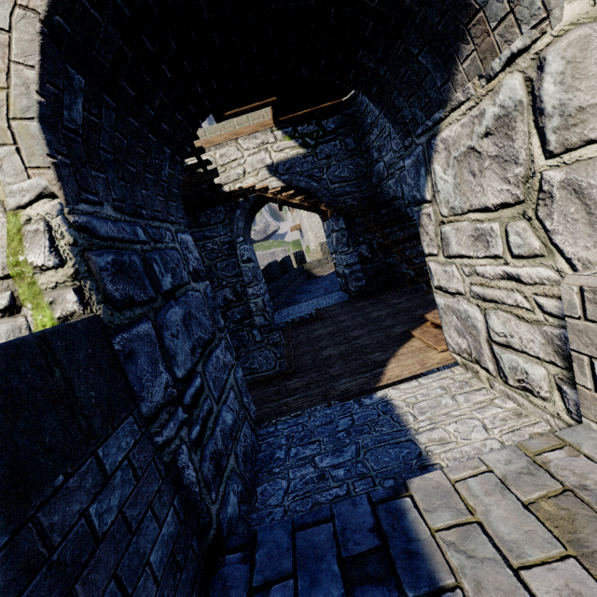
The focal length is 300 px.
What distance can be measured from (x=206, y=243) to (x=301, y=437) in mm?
7394

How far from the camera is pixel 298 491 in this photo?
2812 mm

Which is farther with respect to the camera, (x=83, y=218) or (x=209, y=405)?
(x=209, y=405)

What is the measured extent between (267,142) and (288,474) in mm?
8971

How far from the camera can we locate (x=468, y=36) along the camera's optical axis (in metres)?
2.11

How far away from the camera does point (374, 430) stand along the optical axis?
3.31 metres

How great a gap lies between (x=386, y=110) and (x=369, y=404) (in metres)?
3.56

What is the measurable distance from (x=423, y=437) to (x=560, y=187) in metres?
2.39

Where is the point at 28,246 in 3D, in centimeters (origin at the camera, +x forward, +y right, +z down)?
(150, -136, -26)

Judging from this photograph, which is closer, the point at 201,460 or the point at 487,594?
the point at 487,594

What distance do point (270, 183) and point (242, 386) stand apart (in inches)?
281

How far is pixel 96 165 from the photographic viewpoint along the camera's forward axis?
1938mm

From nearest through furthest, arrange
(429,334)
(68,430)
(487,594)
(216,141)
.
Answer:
(68,430) → (487,594) → (429,334) → (216,141)

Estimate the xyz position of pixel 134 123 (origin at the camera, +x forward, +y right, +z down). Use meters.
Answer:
(2.38, -1.30, -1.39)

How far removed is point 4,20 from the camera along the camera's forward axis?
4.70 ft

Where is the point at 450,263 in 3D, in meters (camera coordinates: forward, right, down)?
(3.39, 1.72, -0.40)

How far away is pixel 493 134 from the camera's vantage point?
2230 millimetres

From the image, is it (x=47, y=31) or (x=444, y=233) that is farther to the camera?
(x=444, y=233)

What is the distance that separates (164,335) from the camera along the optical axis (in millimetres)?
2189

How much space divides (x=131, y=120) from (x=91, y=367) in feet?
6.43

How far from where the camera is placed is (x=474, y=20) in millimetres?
2012

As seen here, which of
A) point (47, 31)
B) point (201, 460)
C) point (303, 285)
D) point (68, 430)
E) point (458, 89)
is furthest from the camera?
point (303, 285)

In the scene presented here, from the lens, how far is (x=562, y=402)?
2.39 meters
